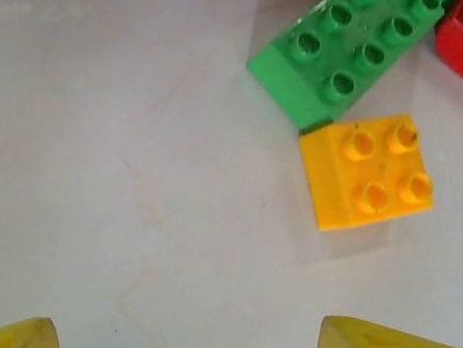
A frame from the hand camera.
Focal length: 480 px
Q: If you covered the right half of this photo with your hand, would most of the small yellow four-stud brick @ x=367, y=172 still be visible?
A: No.
Q: If paint floods the photo upward from the bottom, does the longer green brick @ x=361, y=39 stay clear of it longer than the small yellow four-stud brick @ x=367, y=172?
A: Yes.
